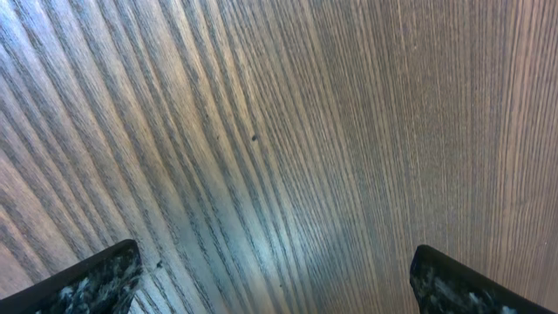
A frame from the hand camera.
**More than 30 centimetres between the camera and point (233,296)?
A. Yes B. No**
B. No

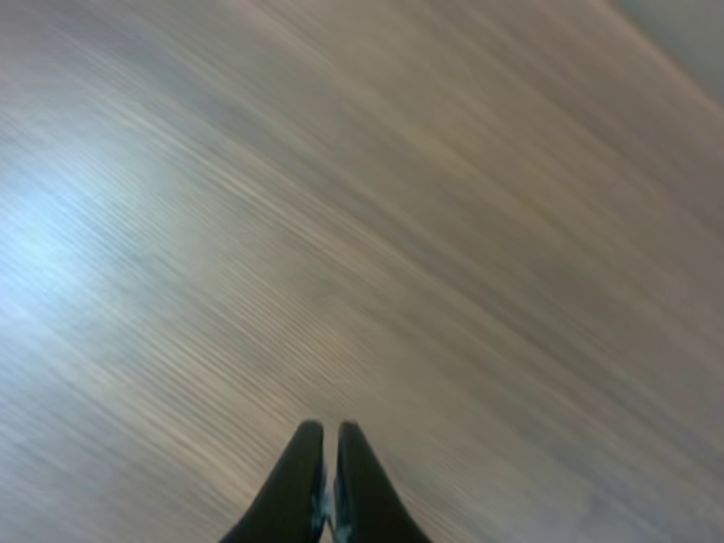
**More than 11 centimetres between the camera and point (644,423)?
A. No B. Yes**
B. Yes

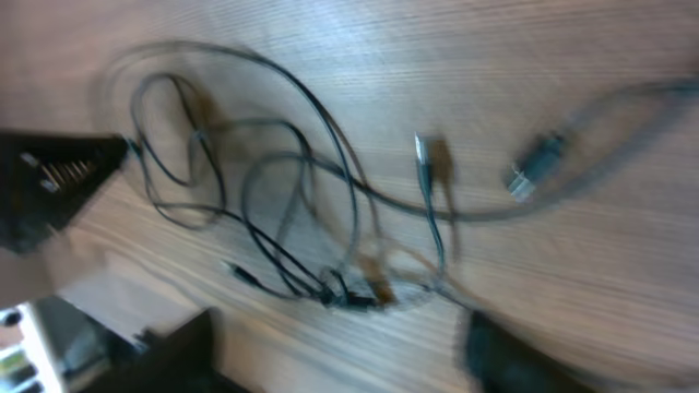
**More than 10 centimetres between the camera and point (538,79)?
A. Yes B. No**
A. Yes

